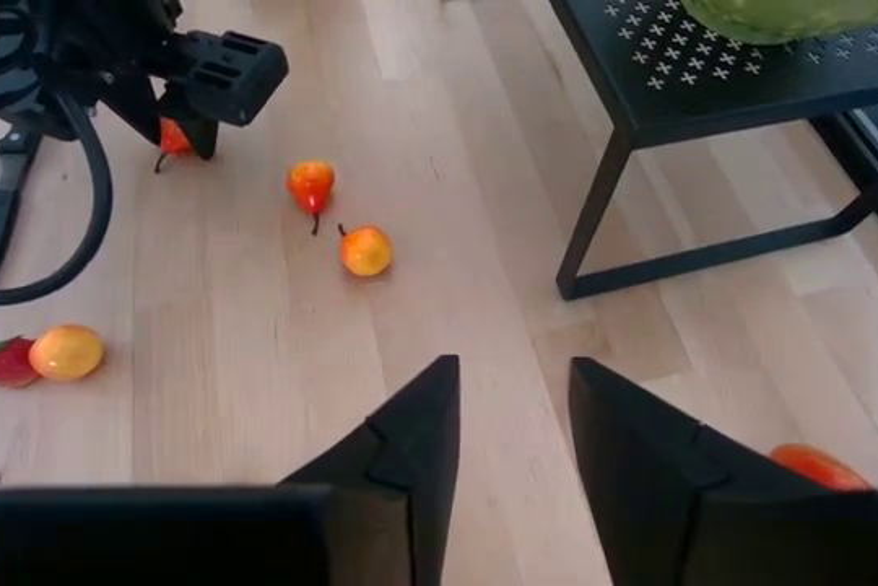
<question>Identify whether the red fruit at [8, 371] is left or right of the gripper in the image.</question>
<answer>left</answer>
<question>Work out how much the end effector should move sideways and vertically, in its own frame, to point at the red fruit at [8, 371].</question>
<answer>10.4 in left and 3.4 in down</answer>
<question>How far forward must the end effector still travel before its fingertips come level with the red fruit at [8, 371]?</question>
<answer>~6.2 in</answer>
